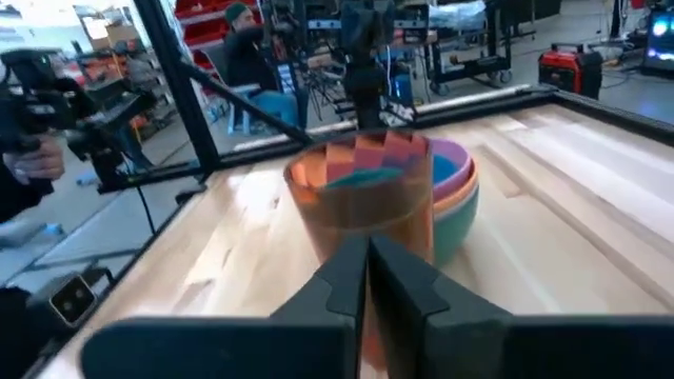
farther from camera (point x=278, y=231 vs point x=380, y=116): Point x=380, y=116.
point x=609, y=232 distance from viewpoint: 0.319m.
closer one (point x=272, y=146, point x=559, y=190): Point x=559, y=190.
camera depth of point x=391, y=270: 0.075m.
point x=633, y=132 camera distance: 0.487m.
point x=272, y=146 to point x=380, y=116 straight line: 0.247m.
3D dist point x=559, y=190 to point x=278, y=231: 0.350m.
